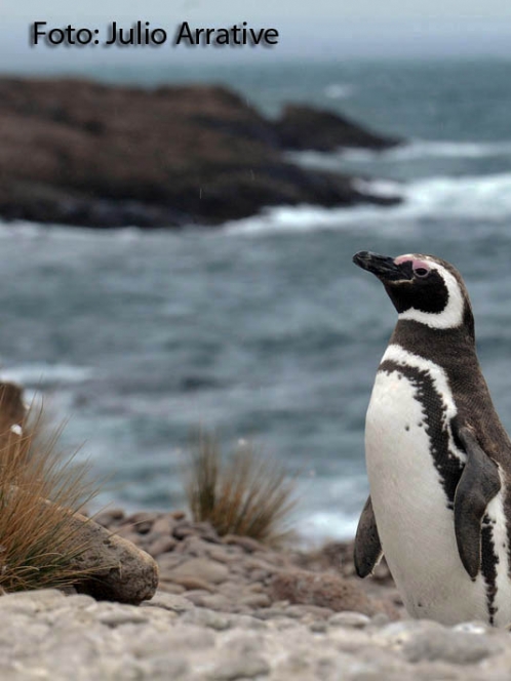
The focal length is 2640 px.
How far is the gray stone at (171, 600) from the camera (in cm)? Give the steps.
Endpoints: (151, 598), (194, 607)
True span ~ 18.8 cm
Apparent span = sqrt((194 - 151)**2 + (607 - 598)**2) = 44 px
Depth = focal length * true span / apparent span = 2640 * 18.8 / 44 = 1128.0 cm
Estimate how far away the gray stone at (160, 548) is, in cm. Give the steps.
Endpoints: (149, 553), (175, 538)
True span ~ 16.4 cm
Apparent span = sqrt((175 - 149)**2 + (553 - 538)**2) = 30 px
Depth = focal length * true span / apparent span = 2640 * 16.4 / 30 = 1443.2 cm
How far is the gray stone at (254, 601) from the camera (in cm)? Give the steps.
Endpoints: (241, 602), (272, 602)
True span ~ 15.5 cm
Apparent span = 272 - 241 = 31 px
Depth = focal length * true span / apparent span = 2640 * 15.5 / 31 = 1320.0 cm
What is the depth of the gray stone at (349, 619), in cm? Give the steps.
Endpoints: (329, 616), (370, 623)
True span ~ 15.9 cm
Apparent span = sqrt((370 - 329)**2 + (623 - 616)**2) = 42 px
Depth = focal length * true span / apparent span = 2640 * 15.9 / 42 = 999.4 cm
